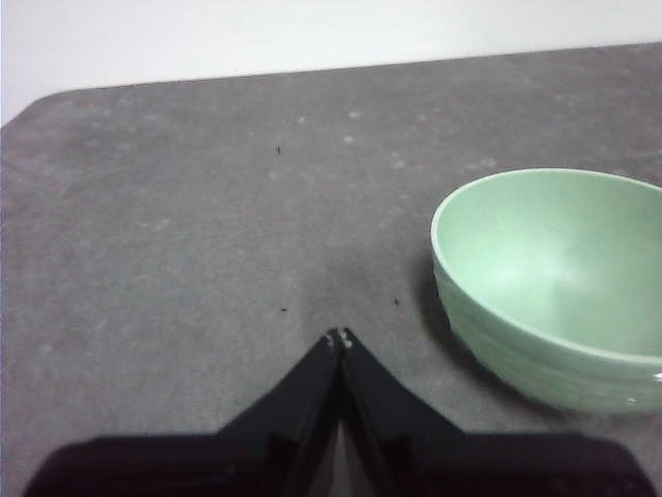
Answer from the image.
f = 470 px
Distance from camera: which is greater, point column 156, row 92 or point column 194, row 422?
point column 156, row 92
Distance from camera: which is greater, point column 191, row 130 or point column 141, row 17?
point column 141, row 17
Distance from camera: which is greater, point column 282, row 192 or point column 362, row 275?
point column 282, row 192
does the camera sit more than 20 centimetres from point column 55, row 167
yes
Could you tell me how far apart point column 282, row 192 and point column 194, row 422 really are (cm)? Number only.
23.4
